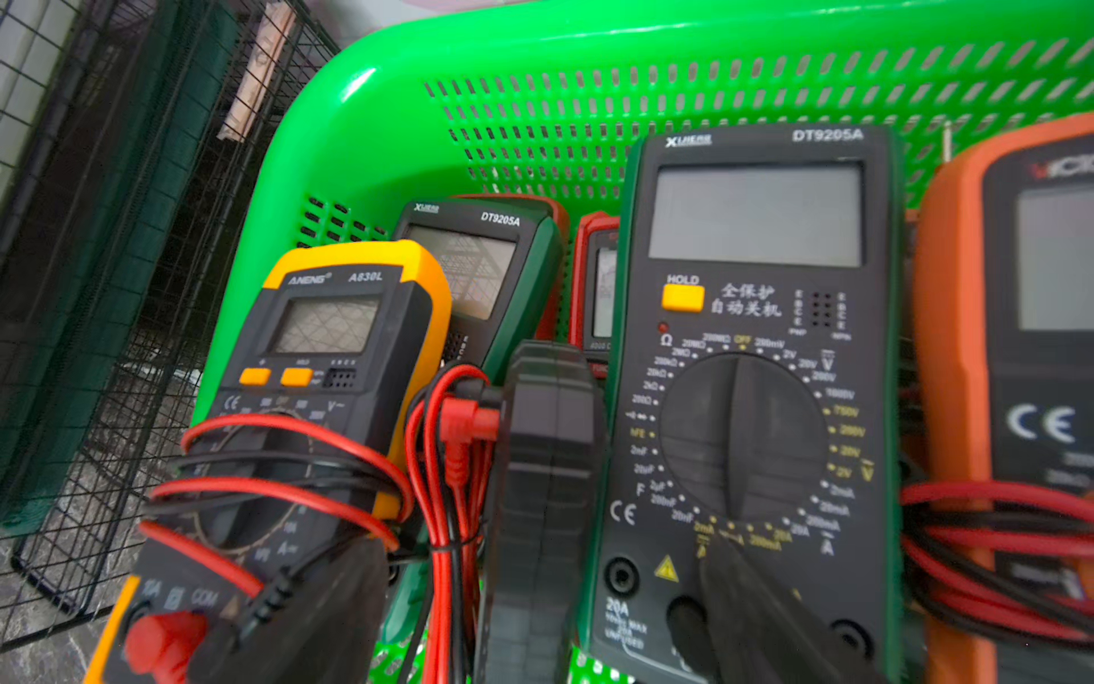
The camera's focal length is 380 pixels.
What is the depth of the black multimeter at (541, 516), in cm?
9.8
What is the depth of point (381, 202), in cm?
21.0
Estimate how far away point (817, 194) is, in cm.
12.2
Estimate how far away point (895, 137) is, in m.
0.121
